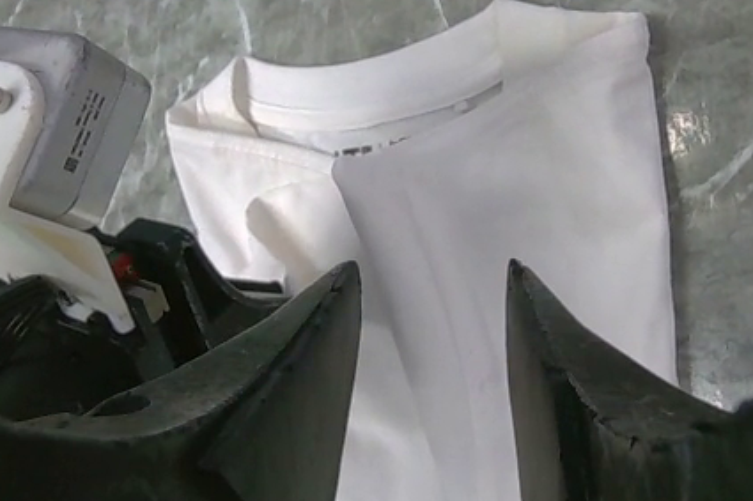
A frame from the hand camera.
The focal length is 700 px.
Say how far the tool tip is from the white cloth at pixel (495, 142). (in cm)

12.8 cm.

